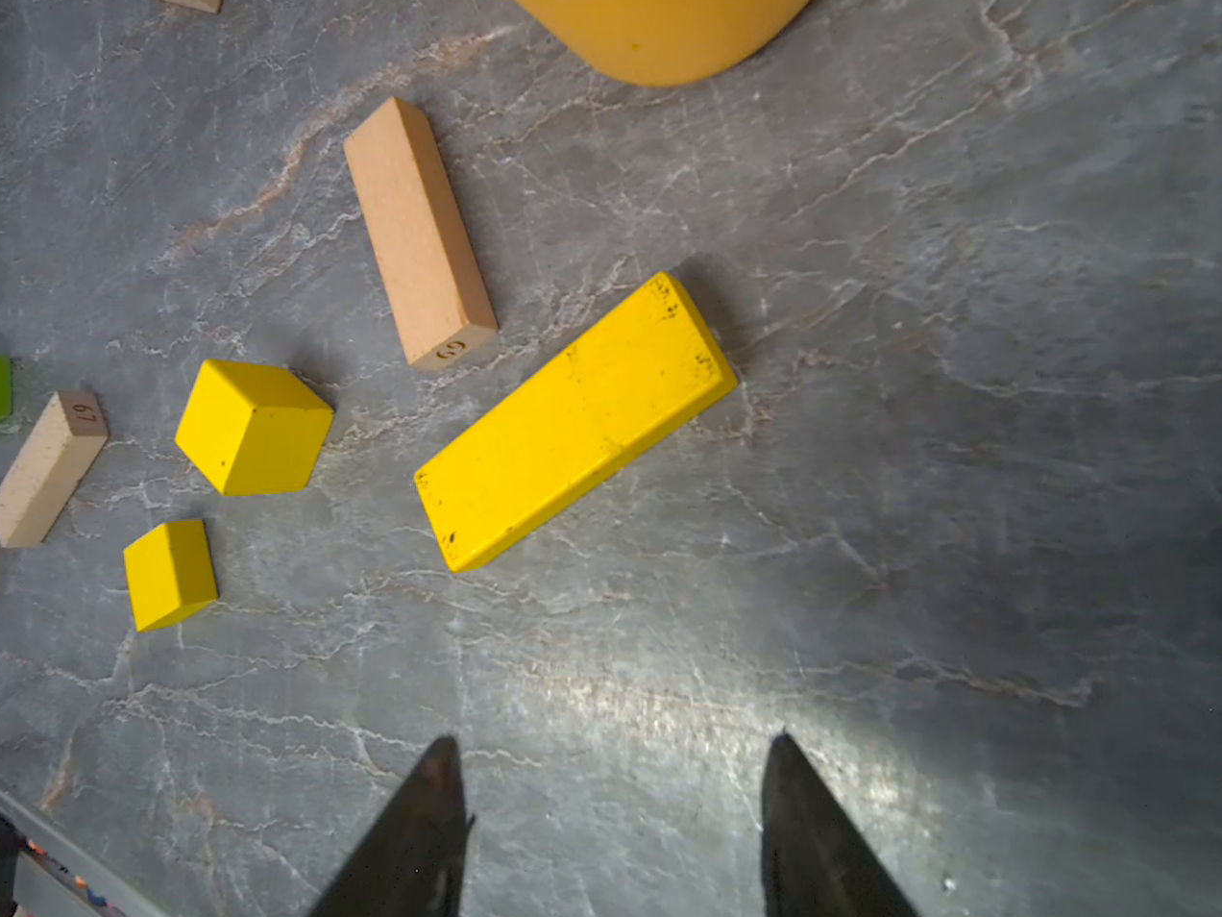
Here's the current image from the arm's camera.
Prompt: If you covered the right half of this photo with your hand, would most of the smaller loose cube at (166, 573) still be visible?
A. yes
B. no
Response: A. yes

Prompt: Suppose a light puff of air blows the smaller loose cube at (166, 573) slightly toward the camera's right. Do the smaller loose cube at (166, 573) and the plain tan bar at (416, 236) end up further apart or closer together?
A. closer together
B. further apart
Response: A. closer together

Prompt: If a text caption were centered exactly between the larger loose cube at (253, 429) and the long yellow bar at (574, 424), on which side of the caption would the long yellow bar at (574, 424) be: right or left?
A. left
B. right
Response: B. right

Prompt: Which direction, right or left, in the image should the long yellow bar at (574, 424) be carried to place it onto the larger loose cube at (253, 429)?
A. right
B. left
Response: B. left

